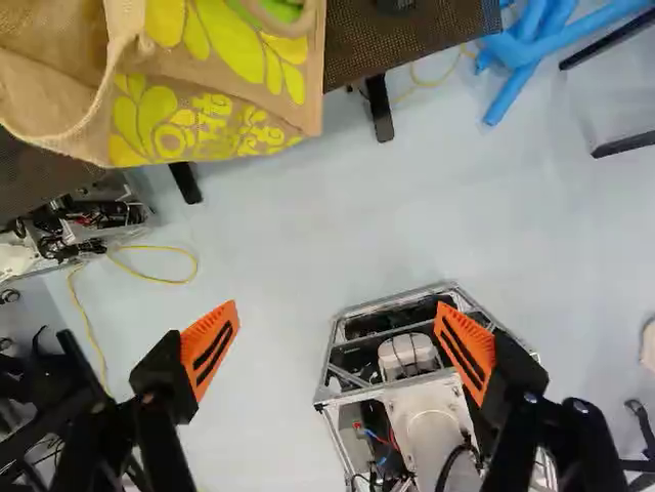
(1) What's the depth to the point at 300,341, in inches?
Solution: 49.1 inches.
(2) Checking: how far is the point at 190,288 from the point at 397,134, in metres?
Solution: 1.220 metres.
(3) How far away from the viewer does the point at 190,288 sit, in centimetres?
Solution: 124.5 centimetres.
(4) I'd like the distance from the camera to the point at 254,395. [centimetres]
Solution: 135.5 centimetres.
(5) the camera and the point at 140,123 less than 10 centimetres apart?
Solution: No.
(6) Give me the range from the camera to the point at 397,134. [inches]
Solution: 38.6 inches.
